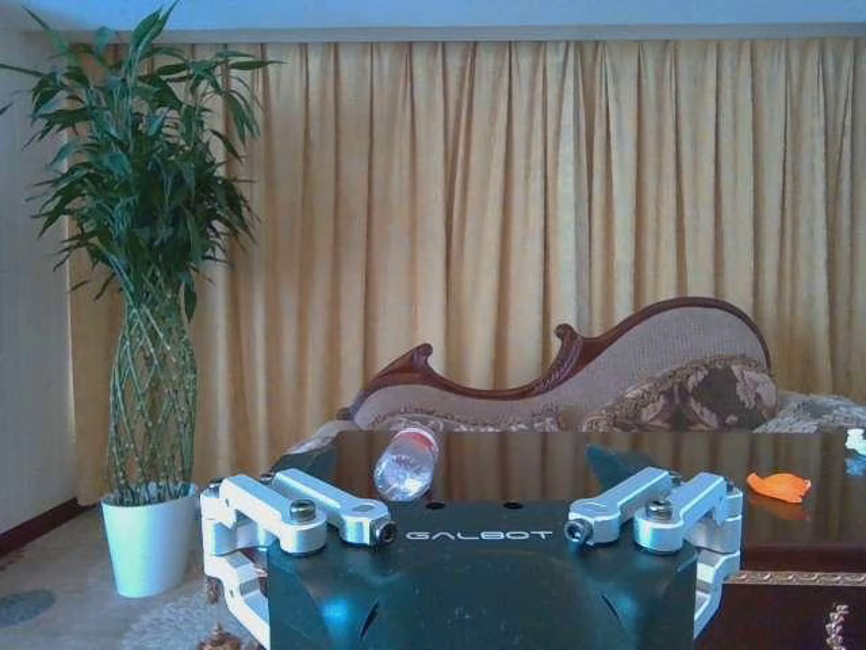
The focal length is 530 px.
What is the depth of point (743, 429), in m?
1.775
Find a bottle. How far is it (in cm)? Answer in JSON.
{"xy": [403, 465], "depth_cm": 58.5}
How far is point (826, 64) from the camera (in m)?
2.616
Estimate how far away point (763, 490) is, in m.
0.622
